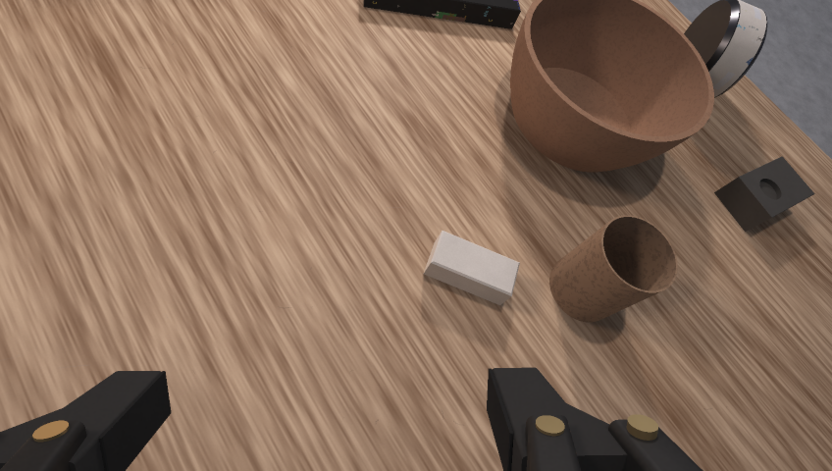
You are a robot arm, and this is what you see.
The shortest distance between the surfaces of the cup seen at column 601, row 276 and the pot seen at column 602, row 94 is 0.059 metres.
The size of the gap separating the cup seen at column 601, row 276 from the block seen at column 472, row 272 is 0.032 metres.
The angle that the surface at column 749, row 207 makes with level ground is 90°.
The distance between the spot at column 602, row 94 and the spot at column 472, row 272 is 0.245 metres.
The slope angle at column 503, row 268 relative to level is 0°.
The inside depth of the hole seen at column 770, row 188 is 0.004 metres.
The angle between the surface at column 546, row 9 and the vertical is 6°.
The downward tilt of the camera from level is 61°.
